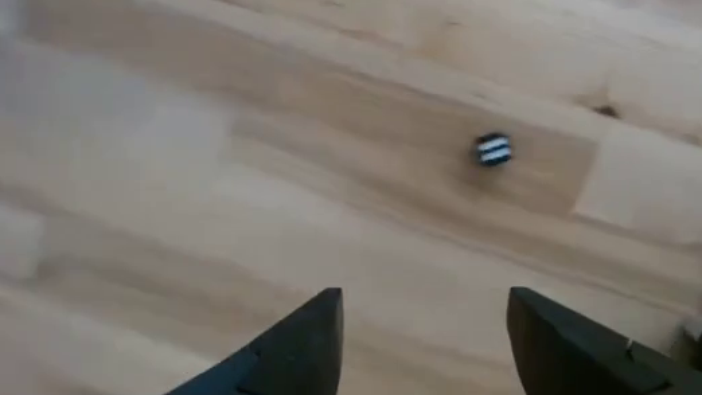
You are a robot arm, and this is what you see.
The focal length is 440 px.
### Distance and direction, both horizontal and vertical, from the gripper's aim to the striped die? In inches, please.
1.4 inches to the right and 0.7 inches up, then it's aligned.

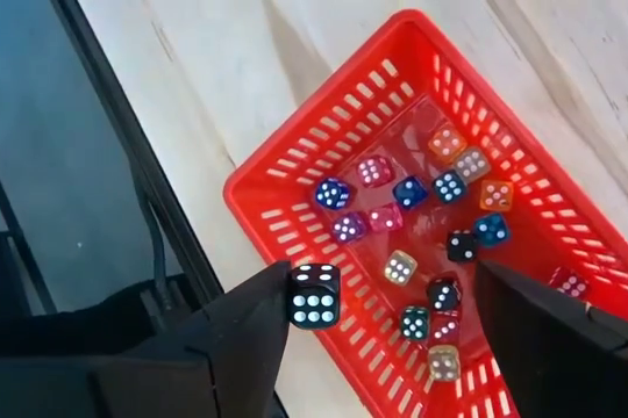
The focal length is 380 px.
### Distance and direction, both horizontal and vertical, from the gripper's aim to the black die? In inches, please.
0.8 inches to the left and 0.0 inches down, then it's aligned.

